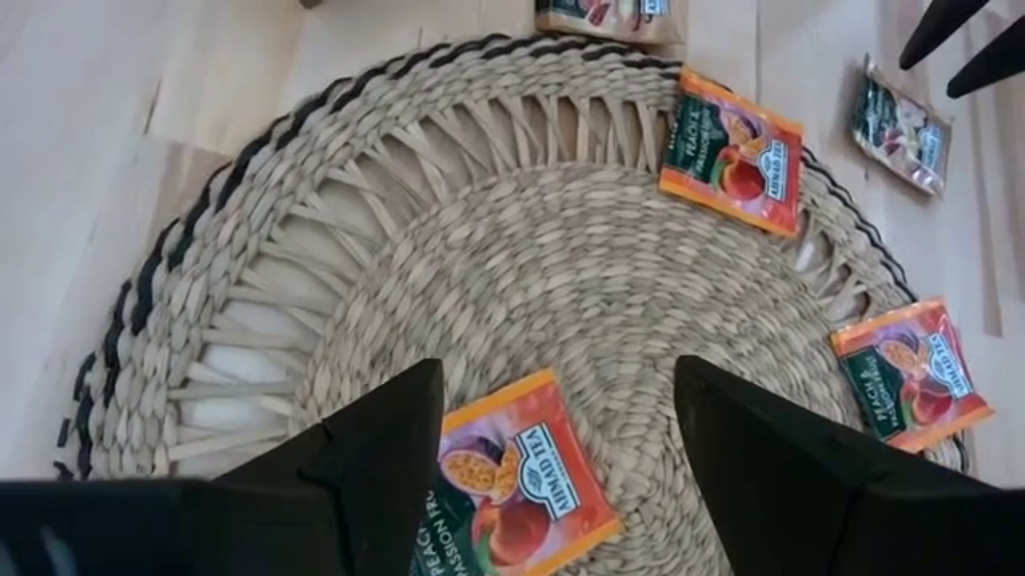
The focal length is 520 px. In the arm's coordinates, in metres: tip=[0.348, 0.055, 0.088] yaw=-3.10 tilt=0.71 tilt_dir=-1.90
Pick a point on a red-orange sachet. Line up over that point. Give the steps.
Red-orange sachet: at (513, 479)
Going straight down, the gripper lands at: (476, 413)
Error right in the picture ≈ 0.013 m
Error up in the picture ≈ -0.023 m
Picture right, in the arm's axes = (cos(yaw), sin(yaw)) = (cos(-3.10), sin(-3.10)) = (-0.999, -0.042)
Picture up, in the arm's axes = (-sin(yaw), cos(yaw)) = (0.042, -0.999)
Move = error right × picture right + error up × picture up = 0.013 × (-0.999, -0.042) + (-0.023) × (0.042, -0.999) = (-0.014, 0.022) m
Target = tip + move = (0.348, 0.055) + (-0.014, 0.022) = (0.334, 0.077) m
Length of the move = √((-0.014)² + 0.022²) = 0.026 m
Lined up before the move (within 0.02 m)? 0.026 ≥ 0.02, so no
